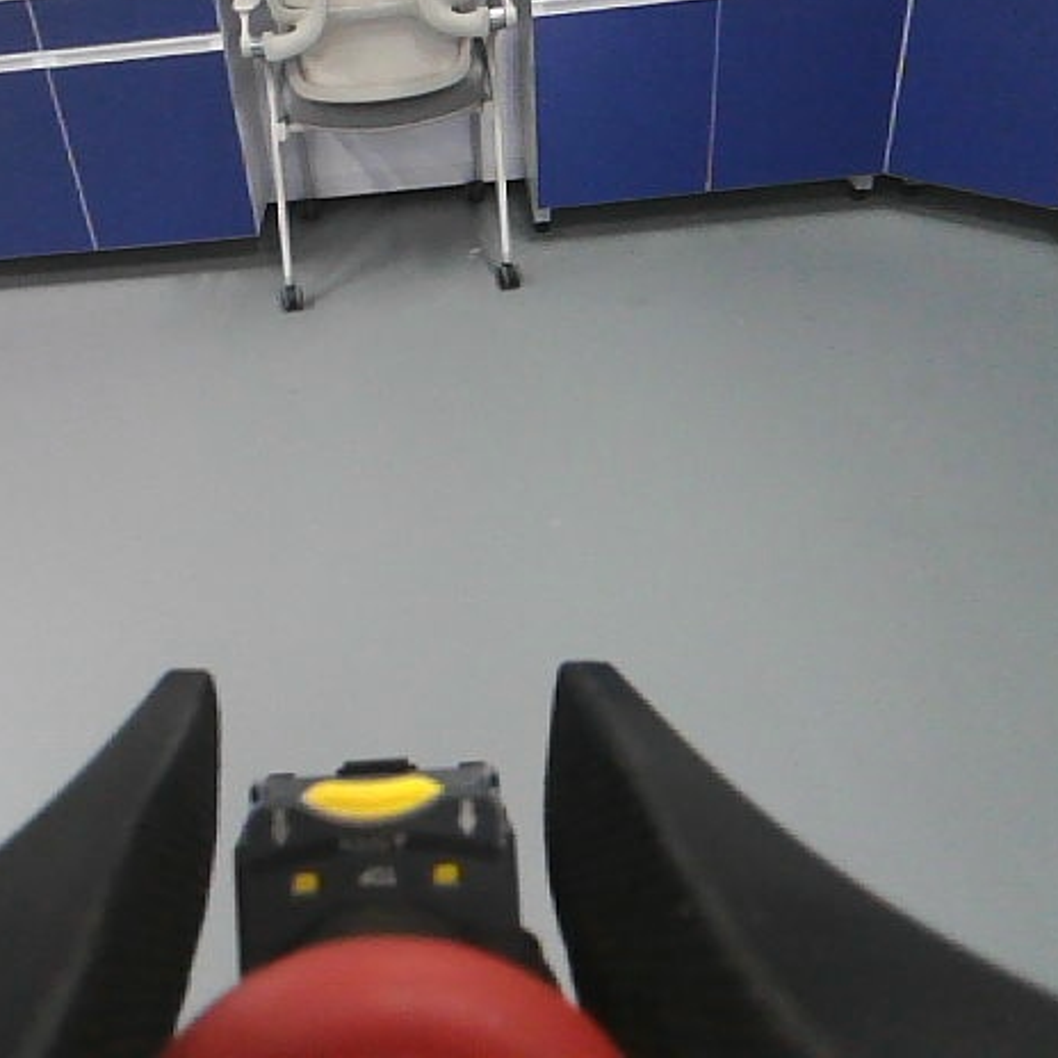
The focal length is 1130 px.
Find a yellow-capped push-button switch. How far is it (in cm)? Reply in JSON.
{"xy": [340, 796], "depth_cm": 11.8}
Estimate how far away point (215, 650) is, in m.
1.64
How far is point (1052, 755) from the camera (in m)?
1.27
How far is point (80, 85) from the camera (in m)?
2.52
